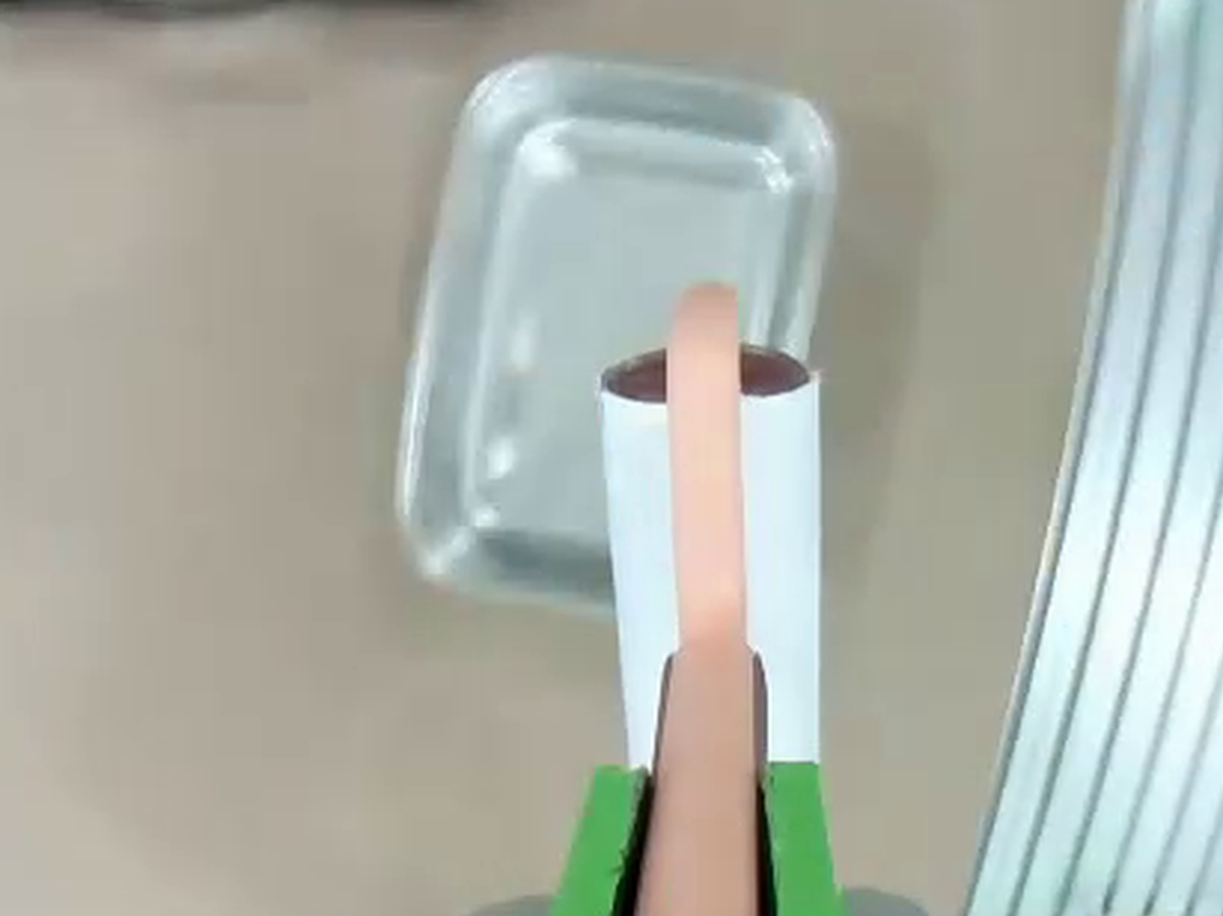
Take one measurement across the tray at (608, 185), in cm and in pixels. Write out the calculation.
True size ≈ 18.7 cm
Opposite edges: (568, 604), (660, 70)
Size in pixels = √((660 - 568)² + (604 - 70)²) = 542 px
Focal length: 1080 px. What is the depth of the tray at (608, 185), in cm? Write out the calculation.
Depth = focal length · true size / size in pixels = 1080 · 18.7 / 542 = 37.3 cm
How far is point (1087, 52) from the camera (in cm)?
38.8
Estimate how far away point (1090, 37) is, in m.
0.387
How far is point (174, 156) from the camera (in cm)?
39.9
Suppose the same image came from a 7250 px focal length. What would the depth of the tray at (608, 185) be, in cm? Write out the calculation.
Depth = focal length · true size / size in pixels = 7250 · 18.7 / 542 = 250.1 cm
